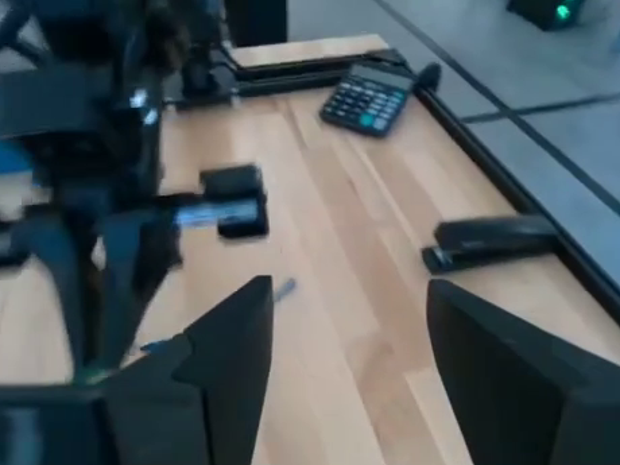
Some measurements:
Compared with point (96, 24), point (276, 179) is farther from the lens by 39 centimeters.
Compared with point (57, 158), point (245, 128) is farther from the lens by 48 centimeters.
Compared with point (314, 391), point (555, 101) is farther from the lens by 210 centimeters.
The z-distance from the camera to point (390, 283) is 49 centimeters.
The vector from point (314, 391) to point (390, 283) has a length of 15 centimeters.
